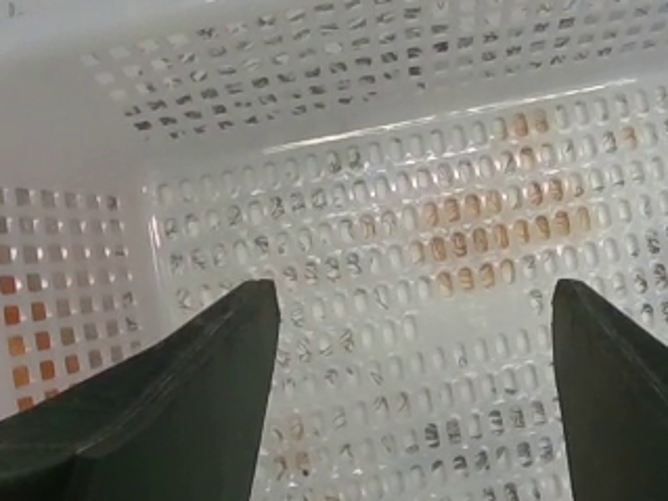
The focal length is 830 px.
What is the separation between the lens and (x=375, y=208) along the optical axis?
0.371 metres

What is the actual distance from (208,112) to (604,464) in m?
0.265

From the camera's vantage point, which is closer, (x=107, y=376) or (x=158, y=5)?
(x=107, y=376)

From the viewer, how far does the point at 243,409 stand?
0.128 meters

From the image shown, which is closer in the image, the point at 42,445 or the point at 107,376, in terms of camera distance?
the point at 42,445

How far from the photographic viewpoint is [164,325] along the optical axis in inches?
14.77

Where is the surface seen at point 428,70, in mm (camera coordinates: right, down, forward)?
(40, -76, 341)

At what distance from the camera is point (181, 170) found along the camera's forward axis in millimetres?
379

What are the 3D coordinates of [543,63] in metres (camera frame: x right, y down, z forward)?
(0.091, -0.081, 0.349)

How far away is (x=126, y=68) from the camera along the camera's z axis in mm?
302

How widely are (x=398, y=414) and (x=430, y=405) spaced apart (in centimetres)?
1.4

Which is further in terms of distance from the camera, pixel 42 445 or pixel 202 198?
pixel 202 198

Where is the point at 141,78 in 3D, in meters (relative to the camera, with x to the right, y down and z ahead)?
(-0.071, -0.064, 0.310)

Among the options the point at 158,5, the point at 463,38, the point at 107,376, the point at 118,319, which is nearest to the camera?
the point at 107,376

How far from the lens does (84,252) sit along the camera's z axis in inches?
13.13

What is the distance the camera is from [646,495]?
0.291ft

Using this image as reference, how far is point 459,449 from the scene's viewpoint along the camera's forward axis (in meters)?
0.363

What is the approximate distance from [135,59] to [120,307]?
0.108m

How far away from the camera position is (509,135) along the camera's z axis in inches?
14.45

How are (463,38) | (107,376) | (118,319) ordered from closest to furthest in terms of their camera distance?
1. (107,376)
2. (463,38)
3. (118,319)

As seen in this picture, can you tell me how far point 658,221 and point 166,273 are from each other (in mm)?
222

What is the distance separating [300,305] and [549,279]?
112 millimetres

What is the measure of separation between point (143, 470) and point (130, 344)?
279 mm
